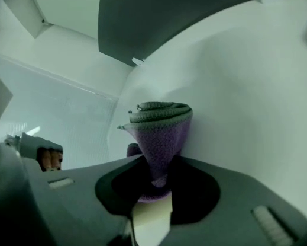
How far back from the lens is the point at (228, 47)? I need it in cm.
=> approx. 7.7 centimeters
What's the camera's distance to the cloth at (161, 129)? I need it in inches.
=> approx. 3.0 inches
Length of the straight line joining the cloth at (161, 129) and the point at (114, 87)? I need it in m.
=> approx. 0.793 meters
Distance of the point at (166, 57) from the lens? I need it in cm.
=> approx. 22.1 centimeters
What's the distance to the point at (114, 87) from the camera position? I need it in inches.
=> approx. 28.3 inches
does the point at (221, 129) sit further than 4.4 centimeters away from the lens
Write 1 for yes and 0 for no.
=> 1
